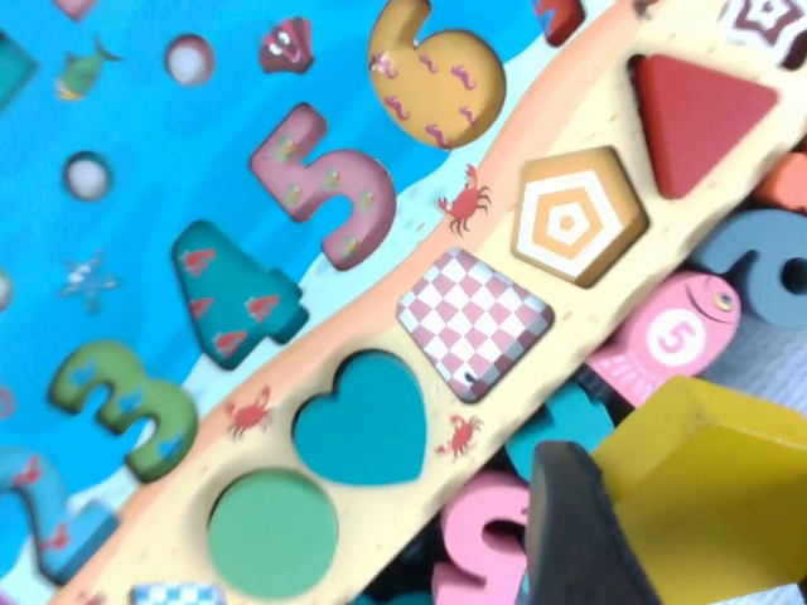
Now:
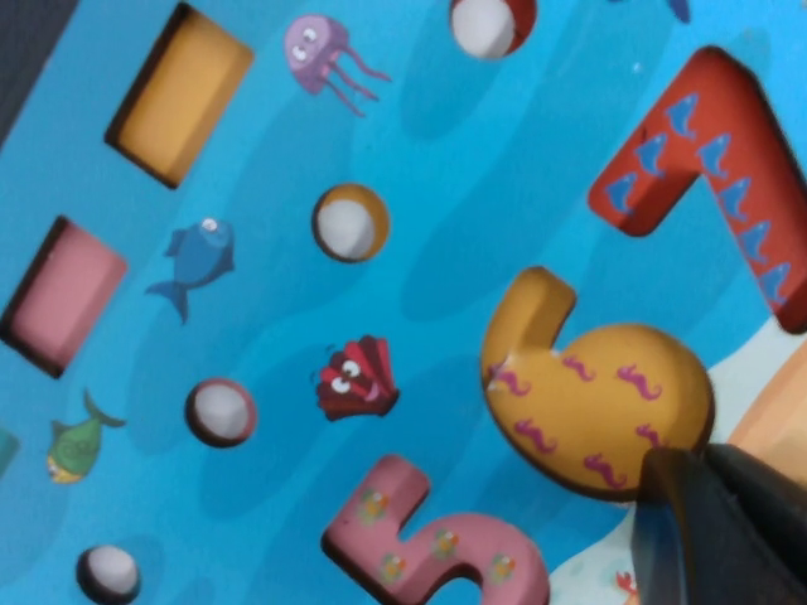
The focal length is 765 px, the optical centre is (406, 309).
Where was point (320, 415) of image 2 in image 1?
[259, 69]
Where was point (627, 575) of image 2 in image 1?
[445, 199]
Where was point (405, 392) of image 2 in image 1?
[318, 58]
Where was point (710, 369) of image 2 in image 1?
[505, 64]
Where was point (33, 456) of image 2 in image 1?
[46, 77]
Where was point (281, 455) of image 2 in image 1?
[228, 95]
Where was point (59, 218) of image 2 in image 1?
out of view
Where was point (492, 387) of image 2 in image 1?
[374, 69]
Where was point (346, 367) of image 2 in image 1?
[281, 36]
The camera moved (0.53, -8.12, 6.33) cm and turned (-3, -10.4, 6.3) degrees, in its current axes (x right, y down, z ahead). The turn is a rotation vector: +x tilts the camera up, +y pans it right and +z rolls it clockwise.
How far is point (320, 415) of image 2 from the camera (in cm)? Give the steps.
Match in image 1: (259, 69)
Lens distortion: small
Without the rotation = (259, 69) rotated by (3, 10.4, -6.3) degrees = (371, 40)
Shift in y = 40 - 415 = -375 px
Pixels from centre = 40 - 309 = -269 px
Depth = (focal length * move down - pixels from centre * move ahead) / shift = (765 * (-8.12) - (-269) * 6.33) / (-375) = (-6211.8 - (-1702.77)) / (-375) = -4509.03 / (-375) = 12.0 cm
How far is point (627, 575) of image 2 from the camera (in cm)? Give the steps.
Match in image 1: (445, 199)
Lens distortion: small
Without the rotation = (445, 199) rotated by (3, 10.4, -6.3) degrees = (573, 143)
Shift in y = 143 - 575 = -432 px
Pixels from centre = 143 - 309 = -166 px
Depth = (focal length * move down - pixels from centre * move ahead) / shift = (765 * (-8.12) - (-166) * 6.33) / (-432) = (-6211.8 - (-1050.78)) / (-432) = -5161.02 / (-432) = 11.9 cm
